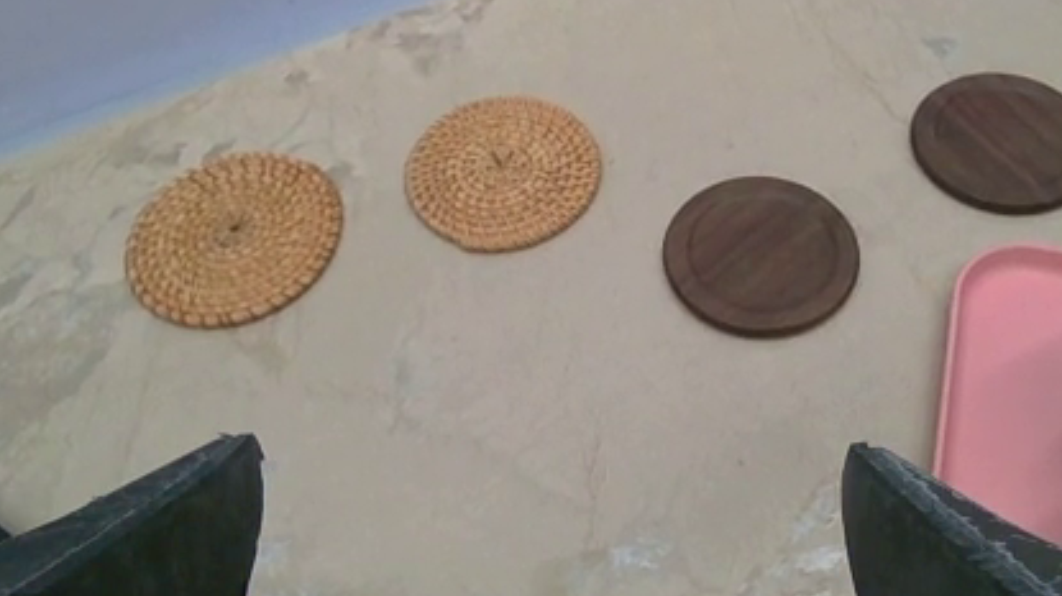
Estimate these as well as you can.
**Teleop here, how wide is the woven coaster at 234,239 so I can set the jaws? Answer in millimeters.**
Approx. 106 millimeters

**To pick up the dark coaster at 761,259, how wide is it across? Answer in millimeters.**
Approx. 89 millimeters

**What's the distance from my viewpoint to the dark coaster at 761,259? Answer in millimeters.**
Approx. 460 millimeters

